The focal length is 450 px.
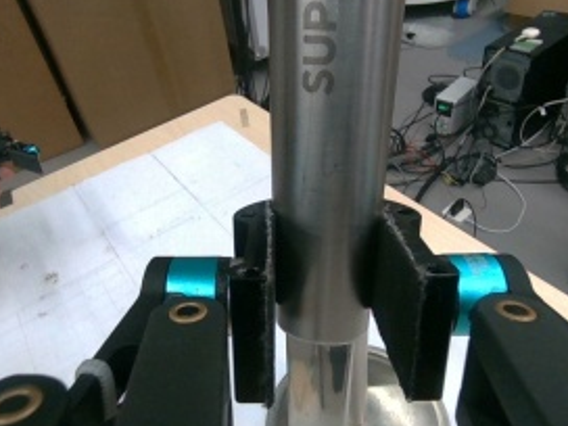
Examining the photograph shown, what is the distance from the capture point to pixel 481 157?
1626 millimetres

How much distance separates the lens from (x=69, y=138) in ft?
6.709

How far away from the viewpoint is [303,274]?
9.9 centimetres

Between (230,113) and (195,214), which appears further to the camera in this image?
(230,113)

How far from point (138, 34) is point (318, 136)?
6.827ft

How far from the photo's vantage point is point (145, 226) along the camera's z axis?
0.592 m

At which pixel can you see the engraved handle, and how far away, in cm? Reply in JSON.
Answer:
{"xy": [335, 128], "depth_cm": 8.6}

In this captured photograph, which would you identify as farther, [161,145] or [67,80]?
[67,80]

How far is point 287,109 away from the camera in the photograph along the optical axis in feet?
0.292

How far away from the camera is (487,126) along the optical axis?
1.711 m

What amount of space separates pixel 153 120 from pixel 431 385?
223.0 cm

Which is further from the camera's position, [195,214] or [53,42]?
[53,42]

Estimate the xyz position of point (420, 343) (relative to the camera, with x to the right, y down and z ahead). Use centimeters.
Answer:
(2.4, 2.3, 7.9)

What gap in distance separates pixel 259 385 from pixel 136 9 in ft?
6.830

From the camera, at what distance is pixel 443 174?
5.357 ft

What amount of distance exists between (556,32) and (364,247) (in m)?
1.822

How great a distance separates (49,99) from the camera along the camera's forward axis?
75.22 inches

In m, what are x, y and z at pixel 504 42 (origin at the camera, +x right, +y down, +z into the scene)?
(0.743, -0.575, 1.549)
